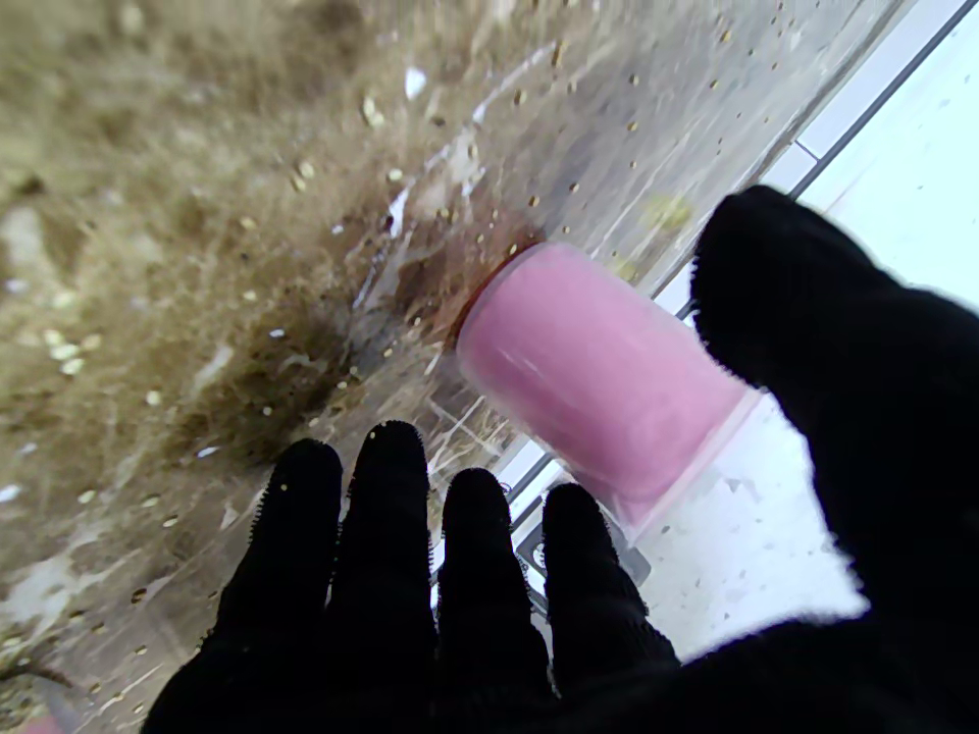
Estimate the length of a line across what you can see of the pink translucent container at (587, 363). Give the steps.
Physical size ~ 5.4 cm
Opposite edges: (538, 438), (663, 310)
Apparent size = sqrt((663 - 538)**2 + (438 - 310)**2) = 179 px
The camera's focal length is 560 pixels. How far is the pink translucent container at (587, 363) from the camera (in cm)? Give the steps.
Distance = focal length * physical size / apparent size = 560 * 5.4 / 179 = 16.9 cm
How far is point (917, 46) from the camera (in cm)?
50.3
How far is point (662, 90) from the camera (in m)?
0.18
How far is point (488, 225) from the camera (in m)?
0.15
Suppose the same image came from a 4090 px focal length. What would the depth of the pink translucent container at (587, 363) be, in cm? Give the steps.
Distance = focal length * physical size / apparent size = 4090 * 5.4 / 179 = 123.4 cm
